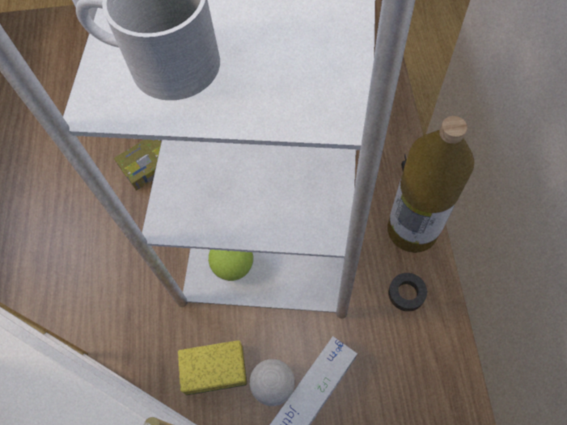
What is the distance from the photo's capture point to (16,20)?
121.4 centimetres

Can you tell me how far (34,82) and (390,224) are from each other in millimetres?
643

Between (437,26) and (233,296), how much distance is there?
167.8 centimetres

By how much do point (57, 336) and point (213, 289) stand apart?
24.9 centimetres

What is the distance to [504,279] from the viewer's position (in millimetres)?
1326

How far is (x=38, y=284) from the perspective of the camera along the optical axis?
0.94 metres

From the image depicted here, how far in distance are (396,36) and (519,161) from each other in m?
0.95

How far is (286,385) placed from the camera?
0.80 m

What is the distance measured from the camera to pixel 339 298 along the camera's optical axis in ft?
2.67

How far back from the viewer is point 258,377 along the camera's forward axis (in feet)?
2.63

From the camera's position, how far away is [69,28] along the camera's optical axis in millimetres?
1197

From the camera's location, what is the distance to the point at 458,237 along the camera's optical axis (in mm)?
1643

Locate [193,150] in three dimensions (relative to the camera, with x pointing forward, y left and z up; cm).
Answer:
(74.6, 12.1, 8.3)

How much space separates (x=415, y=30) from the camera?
85.22 inches

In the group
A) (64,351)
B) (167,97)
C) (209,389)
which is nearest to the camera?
(167,97)

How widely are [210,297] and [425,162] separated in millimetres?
413

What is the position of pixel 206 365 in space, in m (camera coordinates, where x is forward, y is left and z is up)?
(0.837, 0.115, -0.230)

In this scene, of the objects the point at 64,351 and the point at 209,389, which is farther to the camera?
the point at 209,389

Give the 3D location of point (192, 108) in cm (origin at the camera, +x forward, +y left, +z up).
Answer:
(47.1, 7.7, 8.8)

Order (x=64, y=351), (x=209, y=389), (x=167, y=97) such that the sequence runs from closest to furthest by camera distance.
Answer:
(x=167, y=97) → (x=64, y=351) → (x=209, y=389)

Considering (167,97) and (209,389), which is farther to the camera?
(209,389)

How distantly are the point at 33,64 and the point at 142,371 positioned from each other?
27.43 inches
